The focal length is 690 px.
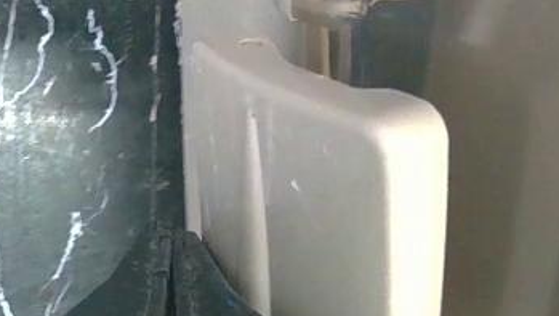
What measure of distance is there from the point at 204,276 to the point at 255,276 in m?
0.021

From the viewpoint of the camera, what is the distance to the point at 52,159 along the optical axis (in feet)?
0.730

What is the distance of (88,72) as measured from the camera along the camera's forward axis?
21.7 centimetres

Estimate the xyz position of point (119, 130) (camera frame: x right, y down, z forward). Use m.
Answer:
(-0.054, -0.009, 0.229)

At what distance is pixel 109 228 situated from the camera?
0.794 feet

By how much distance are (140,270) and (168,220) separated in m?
0.143

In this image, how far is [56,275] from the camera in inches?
9.45

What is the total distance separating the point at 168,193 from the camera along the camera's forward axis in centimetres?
24.7

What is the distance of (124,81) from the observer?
0.223 m

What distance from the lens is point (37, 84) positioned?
0.211 meters

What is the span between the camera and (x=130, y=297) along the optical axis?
0.097 metres

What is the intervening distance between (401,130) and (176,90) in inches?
5.72

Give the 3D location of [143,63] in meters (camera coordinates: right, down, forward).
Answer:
(-0.045, -0.031, 0.224)

